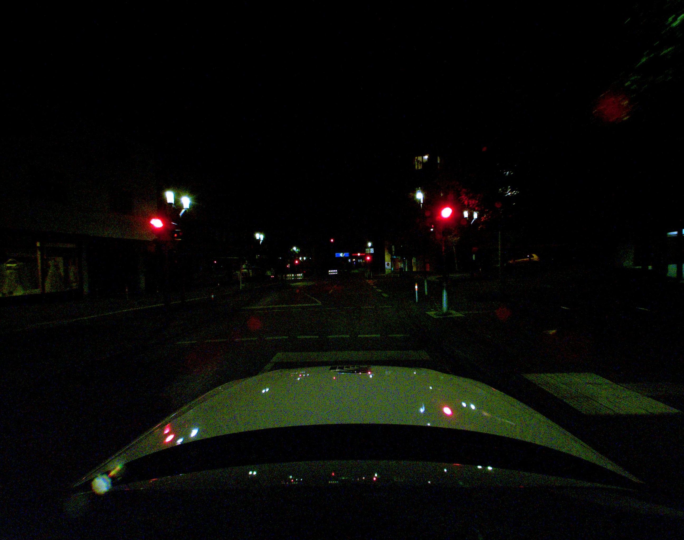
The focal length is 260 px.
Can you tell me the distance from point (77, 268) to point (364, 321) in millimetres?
16202

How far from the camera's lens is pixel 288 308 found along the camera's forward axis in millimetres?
10360

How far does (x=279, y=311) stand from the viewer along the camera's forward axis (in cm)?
977

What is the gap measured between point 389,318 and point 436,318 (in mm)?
1316

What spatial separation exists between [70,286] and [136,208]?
560 centimetres

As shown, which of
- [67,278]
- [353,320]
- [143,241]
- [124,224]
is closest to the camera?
[353,320]

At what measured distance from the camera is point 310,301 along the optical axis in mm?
12460

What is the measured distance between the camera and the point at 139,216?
655 inches

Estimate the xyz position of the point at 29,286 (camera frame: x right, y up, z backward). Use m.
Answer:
(-15.83, -0.88, -12.76)

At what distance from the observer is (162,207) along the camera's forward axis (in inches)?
308

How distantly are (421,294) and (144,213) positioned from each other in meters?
18.3

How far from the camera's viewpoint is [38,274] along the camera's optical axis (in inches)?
519

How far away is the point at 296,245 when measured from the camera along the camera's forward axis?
3957cm

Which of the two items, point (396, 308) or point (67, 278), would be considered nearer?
point (396, 308)

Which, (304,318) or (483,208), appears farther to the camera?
(304,318)

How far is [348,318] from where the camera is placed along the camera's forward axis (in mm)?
7898

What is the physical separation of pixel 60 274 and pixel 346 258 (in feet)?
172

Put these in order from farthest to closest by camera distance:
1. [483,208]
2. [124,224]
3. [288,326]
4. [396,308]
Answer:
[124,224]
[396,308]
[288,326]
[483,208]

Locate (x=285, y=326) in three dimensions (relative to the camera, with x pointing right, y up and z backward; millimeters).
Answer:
(-1692, -1571, -7091)

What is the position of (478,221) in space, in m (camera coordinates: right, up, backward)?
(2.99, 1.06, -5.82)

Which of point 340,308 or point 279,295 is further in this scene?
point 279,295

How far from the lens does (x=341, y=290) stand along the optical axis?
18380mm

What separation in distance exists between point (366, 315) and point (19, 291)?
1621cm
